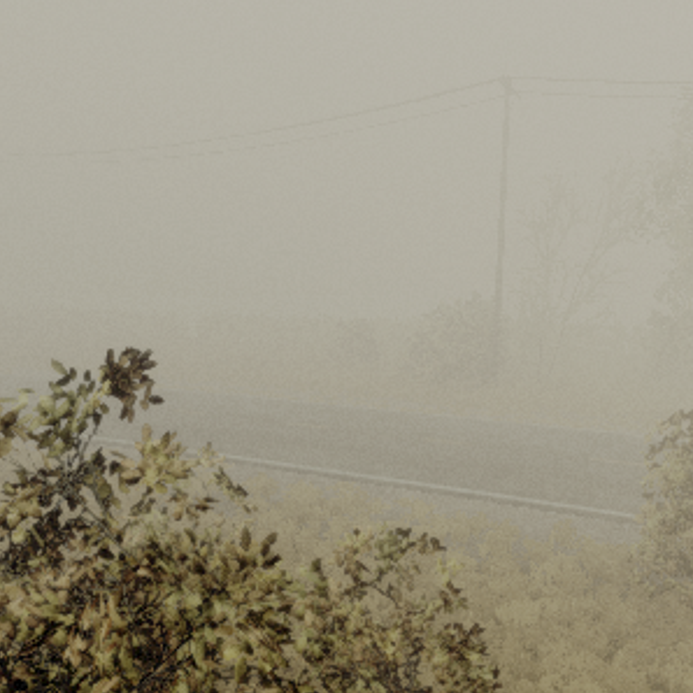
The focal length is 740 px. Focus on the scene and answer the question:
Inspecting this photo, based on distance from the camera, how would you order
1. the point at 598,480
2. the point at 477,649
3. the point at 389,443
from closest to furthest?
1. the point at 477,649
2. the point at 598,480
3. the point at 389,443

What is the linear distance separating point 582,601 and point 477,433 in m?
10.9

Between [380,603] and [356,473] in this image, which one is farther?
[356,473]

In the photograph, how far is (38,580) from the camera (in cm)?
504

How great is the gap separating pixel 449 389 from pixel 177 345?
21.0 m

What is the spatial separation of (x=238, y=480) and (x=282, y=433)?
3898mm

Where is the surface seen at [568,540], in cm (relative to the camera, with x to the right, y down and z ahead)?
(474, 421, 1539)

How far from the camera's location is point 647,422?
2471cm

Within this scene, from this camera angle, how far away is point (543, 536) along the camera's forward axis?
16.1m

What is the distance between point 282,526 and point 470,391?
1599 cm

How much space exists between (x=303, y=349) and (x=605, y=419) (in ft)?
60.8

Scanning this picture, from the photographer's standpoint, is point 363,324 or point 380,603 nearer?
point 380,603

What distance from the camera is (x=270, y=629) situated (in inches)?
173

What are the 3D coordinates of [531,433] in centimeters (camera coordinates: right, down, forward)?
(593, 292, 2355)

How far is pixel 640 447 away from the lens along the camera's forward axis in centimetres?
2174

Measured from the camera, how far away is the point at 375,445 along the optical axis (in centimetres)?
2251

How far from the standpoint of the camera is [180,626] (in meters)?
4.47

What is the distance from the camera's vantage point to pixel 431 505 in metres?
18.1

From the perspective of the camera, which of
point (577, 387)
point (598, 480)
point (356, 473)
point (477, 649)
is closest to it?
point (477, 649)

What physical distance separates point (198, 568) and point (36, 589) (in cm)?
115

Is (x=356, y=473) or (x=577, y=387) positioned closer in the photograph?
(x=356, y=473)
